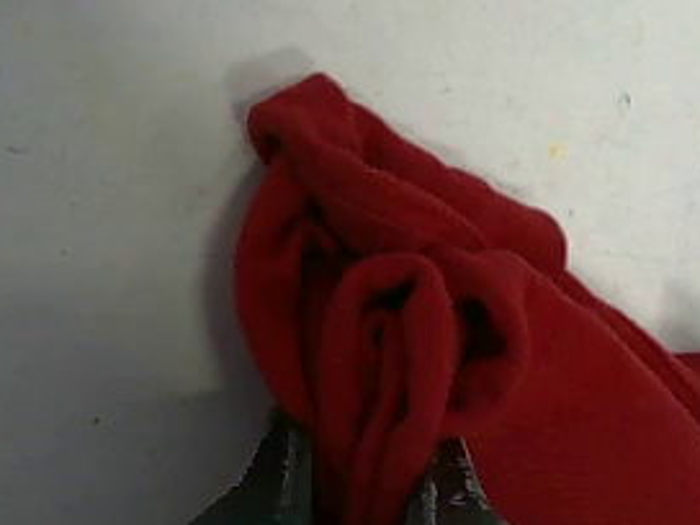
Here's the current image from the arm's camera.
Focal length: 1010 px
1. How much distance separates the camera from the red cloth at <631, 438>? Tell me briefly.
172 millimetres from the camera.
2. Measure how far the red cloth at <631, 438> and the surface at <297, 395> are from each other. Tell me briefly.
About 67 millimetres apart.
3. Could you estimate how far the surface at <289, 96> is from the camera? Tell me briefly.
I'd estimate 149 millimetres.
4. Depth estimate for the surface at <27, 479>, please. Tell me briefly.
It's about 139 millimetres away.
